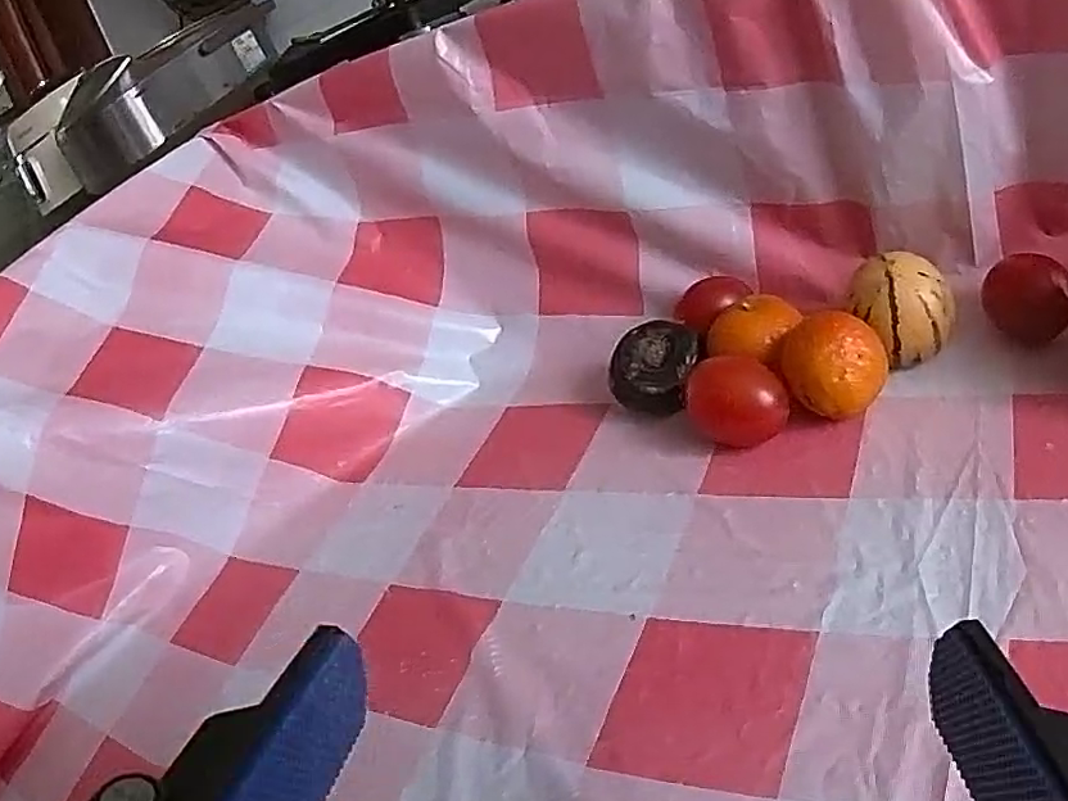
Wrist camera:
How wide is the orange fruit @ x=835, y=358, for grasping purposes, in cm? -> 3.9
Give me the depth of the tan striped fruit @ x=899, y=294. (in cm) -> 28.6
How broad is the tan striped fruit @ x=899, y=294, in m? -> 0.045
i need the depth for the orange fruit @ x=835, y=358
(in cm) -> 27.6
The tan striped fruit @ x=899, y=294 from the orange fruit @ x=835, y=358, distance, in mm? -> 39
